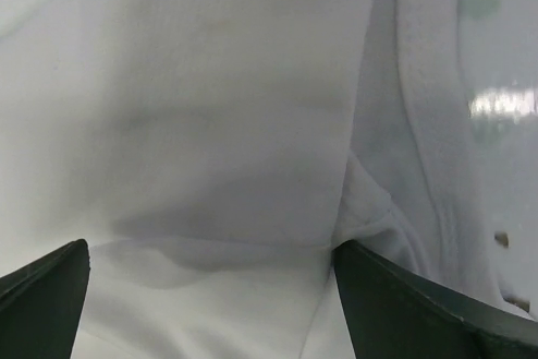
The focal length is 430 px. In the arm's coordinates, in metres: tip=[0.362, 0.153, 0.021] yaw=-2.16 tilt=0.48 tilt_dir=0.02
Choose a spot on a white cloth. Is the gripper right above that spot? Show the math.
White cloth: pixel (161, 119)
Where the gripper would land: (221, 234)
Error right in the image ≈ -0.021 m
Error up in the image ≈ 0.041 m
Image right, in the arm's axes = (cos(yaw), sin(yaw)) = (cos(-2.16), sin(-2.16)) = (-0.556, -0.831)
Image up, in the arm's axes = (-sin(yaw), cos(yaw)) = (0.831, -0.556)
Move = error right × image right + error up × image up = -0.021 × (-0.556, -0.831) + 0.041 × (0.831, -0.556) = (0.046, -0.005) m
New position = tip + move = (0.362, 0.153) + (0.046, -0.005) = (0.408, 0.148) m
Distance to move = √(0.046² + (-0.005)²) = 0.046 m
Lined up (within 0.02 m)? 0.046 ≥ 0.02, so no
